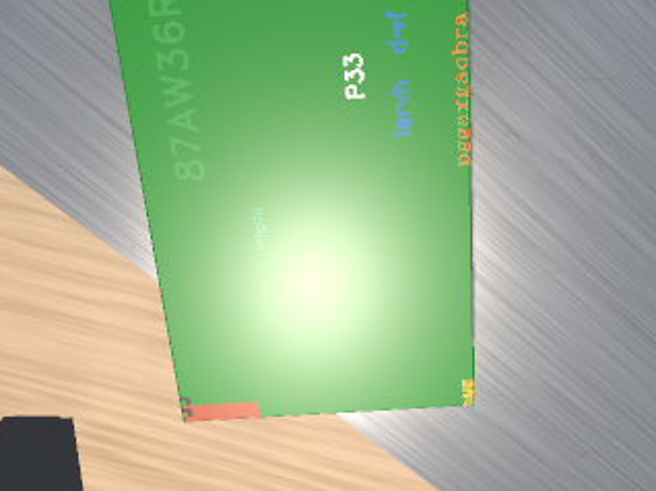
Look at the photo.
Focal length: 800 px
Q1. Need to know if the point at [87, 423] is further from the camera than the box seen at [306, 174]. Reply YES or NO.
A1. YES

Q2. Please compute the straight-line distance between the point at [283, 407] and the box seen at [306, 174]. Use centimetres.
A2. approximately 9.3 cm

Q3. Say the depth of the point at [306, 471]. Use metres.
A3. approximately 0.359 m

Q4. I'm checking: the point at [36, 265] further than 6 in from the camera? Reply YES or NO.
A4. YES

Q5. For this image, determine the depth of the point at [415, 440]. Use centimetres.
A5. approximately 34.9 cm

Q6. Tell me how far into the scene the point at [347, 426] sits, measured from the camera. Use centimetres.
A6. approximately 34.9 cm

